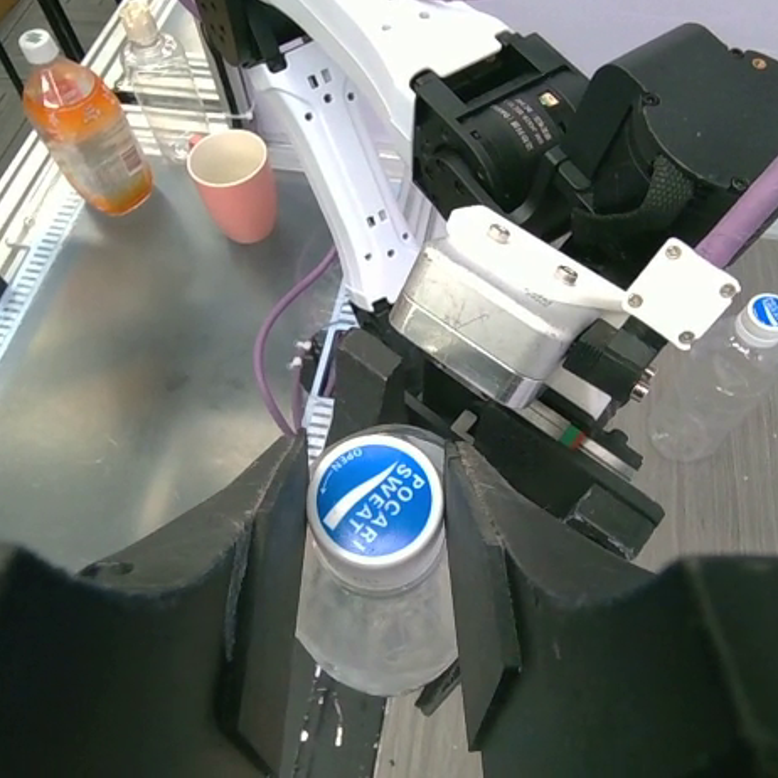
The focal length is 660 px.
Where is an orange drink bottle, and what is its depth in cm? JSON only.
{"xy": [86, 130], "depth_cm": 67.2}
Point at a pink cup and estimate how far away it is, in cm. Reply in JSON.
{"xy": [238, 179], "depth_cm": 71.7}
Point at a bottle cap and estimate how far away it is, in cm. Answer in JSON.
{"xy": [374, 502], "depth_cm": 12.7}
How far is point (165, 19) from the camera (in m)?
0.894
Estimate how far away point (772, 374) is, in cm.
47.0
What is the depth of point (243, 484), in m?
0.111
